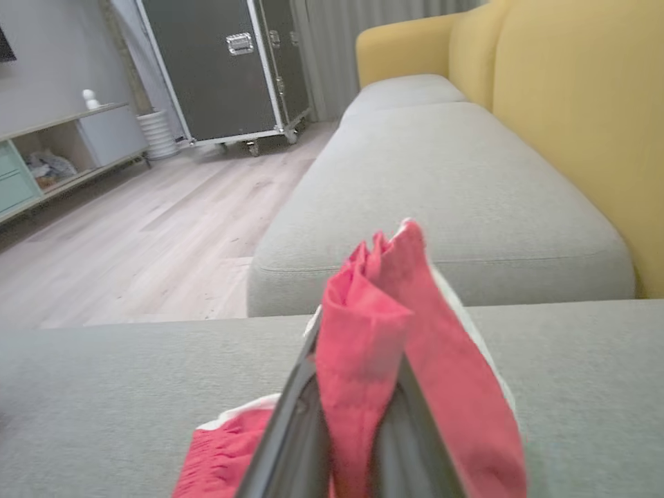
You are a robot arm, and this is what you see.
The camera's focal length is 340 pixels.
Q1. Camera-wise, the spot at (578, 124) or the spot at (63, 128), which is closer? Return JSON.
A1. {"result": "spot at (578, 124)"}

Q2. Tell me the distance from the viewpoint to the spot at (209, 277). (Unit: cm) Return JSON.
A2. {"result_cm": 118.1}

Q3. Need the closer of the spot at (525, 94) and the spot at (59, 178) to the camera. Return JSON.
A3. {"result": "spot at (525, 94)"}

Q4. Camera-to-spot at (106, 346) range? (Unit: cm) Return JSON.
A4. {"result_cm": 35.2}

